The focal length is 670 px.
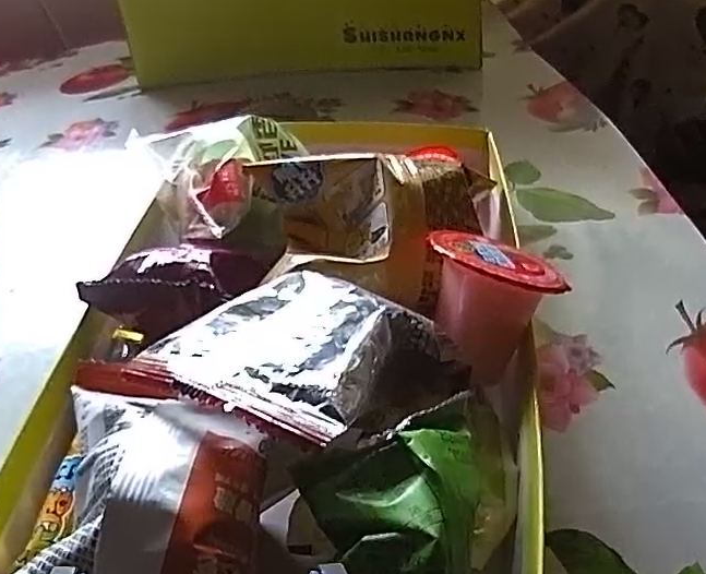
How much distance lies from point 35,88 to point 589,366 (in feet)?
1.724

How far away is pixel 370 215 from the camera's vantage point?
9.46 inches

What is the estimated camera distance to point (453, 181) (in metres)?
0.248

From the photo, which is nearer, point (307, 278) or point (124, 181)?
point (307, 278)

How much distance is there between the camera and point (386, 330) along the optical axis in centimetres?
18.1

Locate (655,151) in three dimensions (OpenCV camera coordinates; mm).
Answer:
(365, -171, 737)

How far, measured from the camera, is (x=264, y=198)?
0.843ft

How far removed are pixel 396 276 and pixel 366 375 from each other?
6.6 cm

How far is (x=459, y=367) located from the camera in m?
0.203

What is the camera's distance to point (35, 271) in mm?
313

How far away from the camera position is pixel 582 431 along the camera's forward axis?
227 mm

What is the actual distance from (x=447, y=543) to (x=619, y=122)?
740 mm

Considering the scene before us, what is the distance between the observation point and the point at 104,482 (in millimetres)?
143

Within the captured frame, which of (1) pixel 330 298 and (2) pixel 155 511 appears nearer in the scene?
(2) pixel 155 511

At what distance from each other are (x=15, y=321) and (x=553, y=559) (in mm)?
246

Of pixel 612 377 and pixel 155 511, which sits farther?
pixel 612 377

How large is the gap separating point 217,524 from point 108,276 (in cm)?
12.5

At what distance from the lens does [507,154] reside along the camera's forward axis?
392mm

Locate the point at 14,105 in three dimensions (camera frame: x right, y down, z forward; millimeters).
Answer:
(-285, -172, 525)

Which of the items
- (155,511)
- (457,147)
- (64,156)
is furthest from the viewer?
(64,156)

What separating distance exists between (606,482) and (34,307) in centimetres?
25.5

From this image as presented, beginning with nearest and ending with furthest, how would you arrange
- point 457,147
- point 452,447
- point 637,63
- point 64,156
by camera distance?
point 452,447 < point 457,147 < point 64,156 < point 637,63

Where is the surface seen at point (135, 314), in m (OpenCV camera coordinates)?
(-0.076, 0.009, 0.229)
